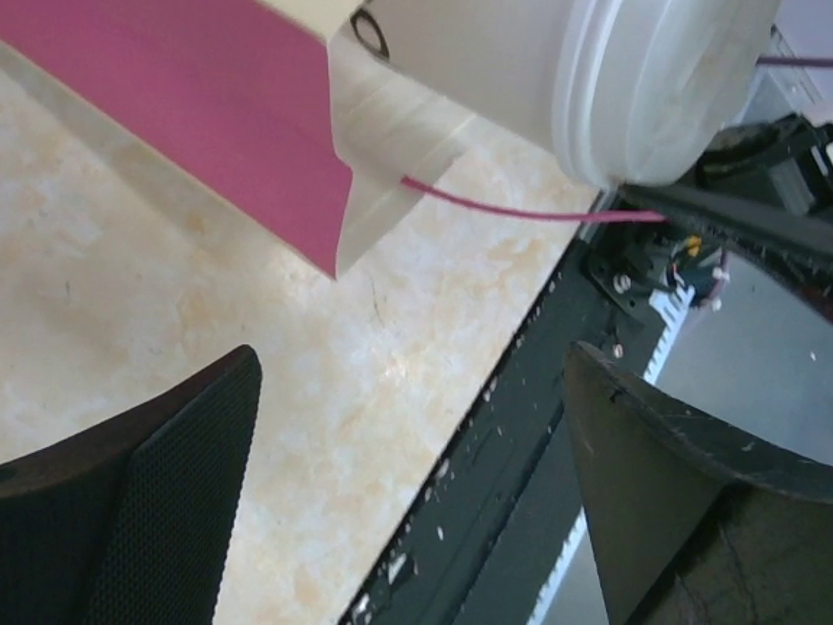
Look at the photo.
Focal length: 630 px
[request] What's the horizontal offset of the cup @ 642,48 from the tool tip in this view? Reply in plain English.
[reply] Compared with the fingertips, the cup @ 642,48 sits off to the side by 5.2 cm to the right.
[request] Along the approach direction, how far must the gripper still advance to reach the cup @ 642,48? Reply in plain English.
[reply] Depth-wise, along the approach, the cup @ 642,48 lies in front of the fingers by 4.7 cm.
